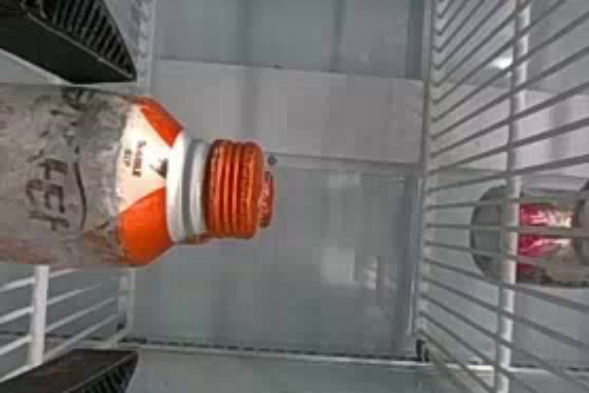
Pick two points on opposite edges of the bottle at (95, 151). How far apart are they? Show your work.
Physical size ≈ 6.2 cm
Endpoints: (89, 264), (99, 89)
Size in the image = √((99 - 89)² + (264 - 89)²) = 175 px
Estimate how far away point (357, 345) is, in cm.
45.9
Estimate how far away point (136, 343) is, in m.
0.423
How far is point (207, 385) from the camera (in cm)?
34.5
